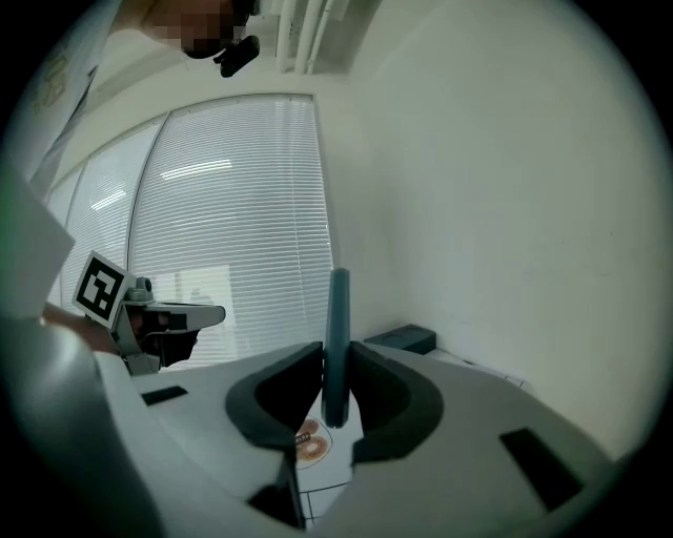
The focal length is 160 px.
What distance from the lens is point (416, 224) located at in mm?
555

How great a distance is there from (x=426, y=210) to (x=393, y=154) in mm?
320

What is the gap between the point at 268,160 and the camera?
2.248ft

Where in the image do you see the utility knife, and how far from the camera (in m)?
(337, 316), 0.110 m

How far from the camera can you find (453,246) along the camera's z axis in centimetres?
41.8

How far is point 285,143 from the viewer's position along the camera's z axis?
71.2 cm

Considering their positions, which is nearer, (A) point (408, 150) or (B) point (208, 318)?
(B) point (208, 318)

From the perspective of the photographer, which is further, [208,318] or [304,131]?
[304,131]

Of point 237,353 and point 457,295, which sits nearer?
point 457,295

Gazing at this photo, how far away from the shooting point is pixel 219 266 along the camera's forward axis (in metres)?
0.599

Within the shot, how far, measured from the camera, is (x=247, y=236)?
64.2 cm

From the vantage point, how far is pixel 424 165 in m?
0.461

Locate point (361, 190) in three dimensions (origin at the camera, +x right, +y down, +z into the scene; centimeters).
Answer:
(12.2, -38.7, 74.8)

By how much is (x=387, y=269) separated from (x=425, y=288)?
8.69 inches

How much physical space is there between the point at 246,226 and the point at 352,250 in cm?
49.2

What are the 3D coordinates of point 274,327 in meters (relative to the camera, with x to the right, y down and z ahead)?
(-0.269, 0.261, 0.641)

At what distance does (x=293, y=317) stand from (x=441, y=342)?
59.6cm

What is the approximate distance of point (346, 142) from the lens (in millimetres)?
759
